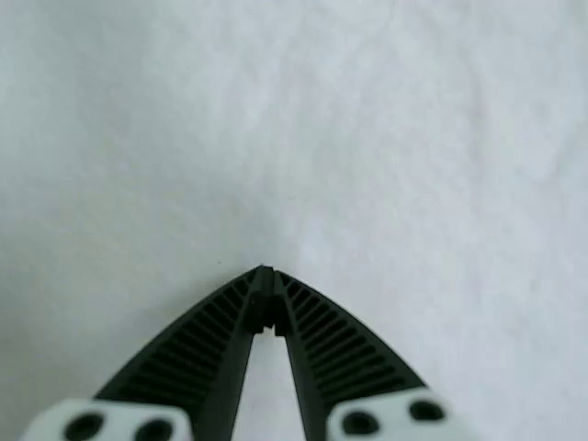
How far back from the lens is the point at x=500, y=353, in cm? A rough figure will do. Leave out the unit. 13
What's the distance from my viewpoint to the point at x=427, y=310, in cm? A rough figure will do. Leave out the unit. 13
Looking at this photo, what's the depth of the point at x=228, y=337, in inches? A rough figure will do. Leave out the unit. 4
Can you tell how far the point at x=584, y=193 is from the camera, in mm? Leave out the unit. 121
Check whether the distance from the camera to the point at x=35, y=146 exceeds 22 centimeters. nope
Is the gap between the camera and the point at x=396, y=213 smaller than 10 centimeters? nope
